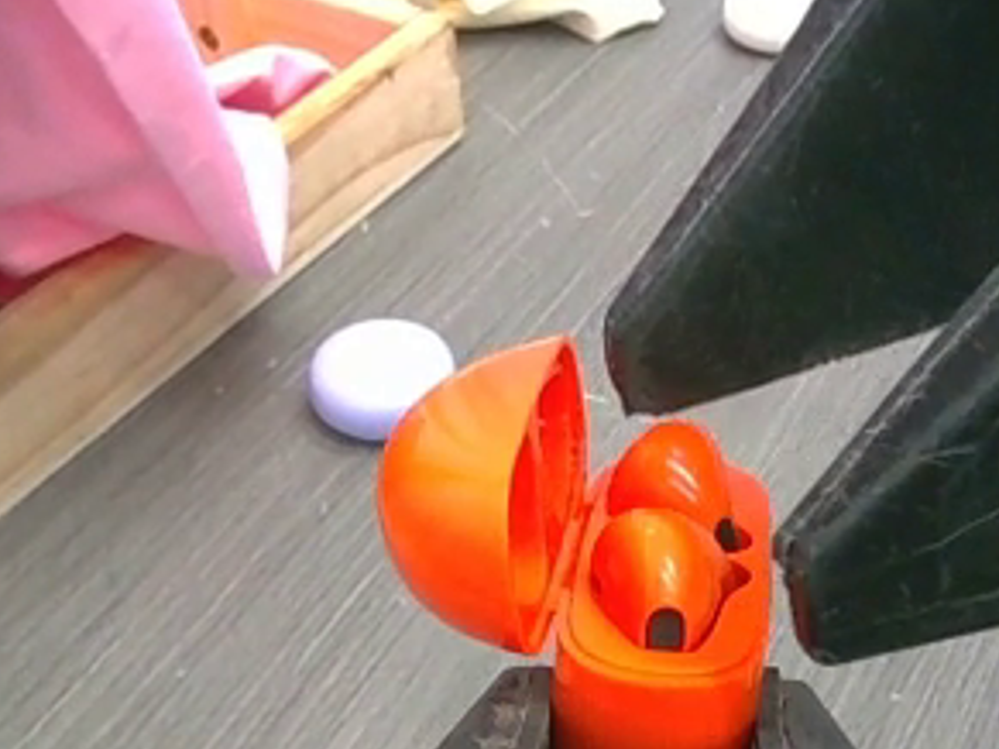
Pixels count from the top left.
Prompt: i need to know: does the small orange earbud at (664, 575) go farther from the camera or closer to the camera when it's moved to the white round puck at (372, 369)?
Response: farther

Prompt: With the glossy orange charging case at (489, 493) as the goal, is the required motion of the small orange earbud at (664, 575) to the left or to the right in the image?
Response: left

Prompt: Compared with the glossy orange charging case at (489, 493), is the white round puck at (372, 369) farther from the camera or closer to it?
Response: farther

Prompt: In the picture, would the small orange earbud at (664, 575) be moved right or left to get to the white round puck at (372, 369)?
Response: left

Prompt: To get the white round puck at (372, 369) to the small orange earbud at (664, 575), which way does it have to go in the frame: down or up?
Response: down

Prompt: In the image, is the white round puck at (372, 369) up or down from the glossy orange charging case at (489, 493)?
Response: up

Prompt: Is the small orange earbud at (664, 575) narrow enough to fit in the gripper, which opens to 30 millimetres? Reply YES or NO.
Response: YES

